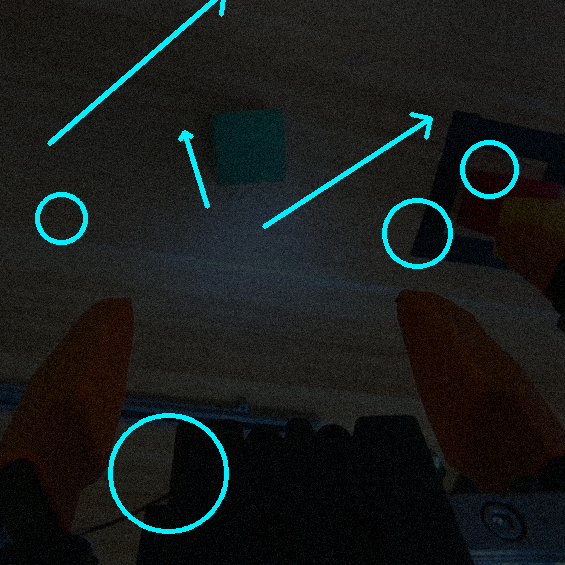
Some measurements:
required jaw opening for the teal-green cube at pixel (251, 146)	1.6 inches
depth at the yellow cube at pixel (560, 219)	10.3 inches
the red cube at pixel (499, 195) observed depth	11.7 inches
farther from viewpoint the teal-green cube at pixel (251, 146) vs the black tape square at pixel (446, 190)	the black tape square
